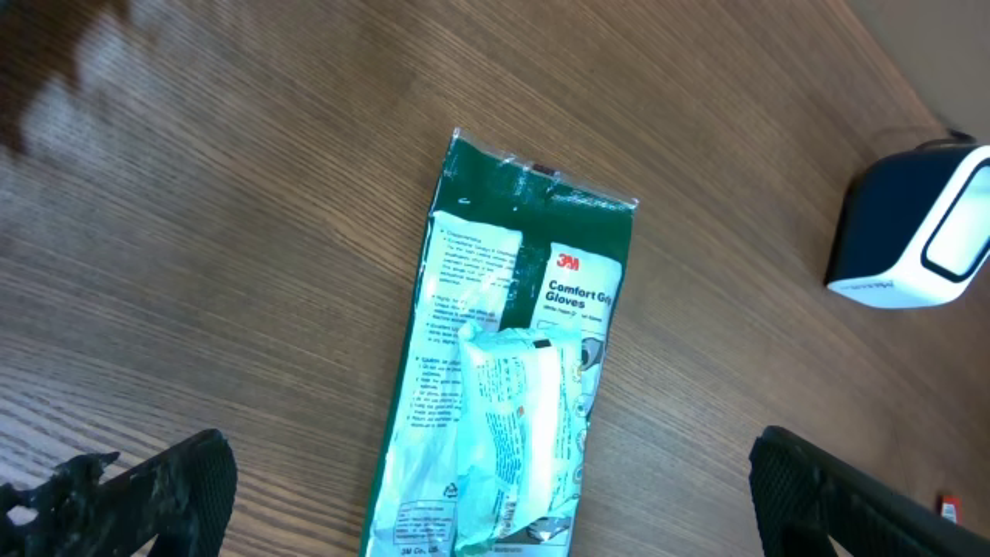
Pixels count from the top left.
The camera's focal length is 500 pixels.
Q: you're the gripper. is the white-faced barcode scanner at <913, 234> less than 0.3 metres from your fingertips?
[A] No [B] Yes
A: [A]
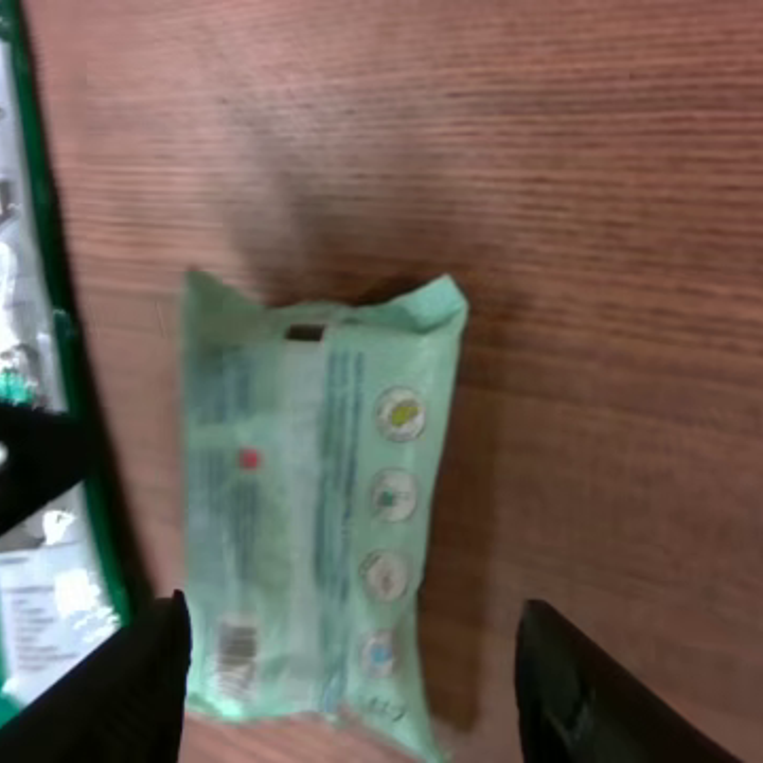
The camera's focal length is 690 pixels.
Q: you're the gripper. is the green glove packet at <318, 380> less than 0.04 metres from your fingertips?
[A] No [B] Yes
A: [A]
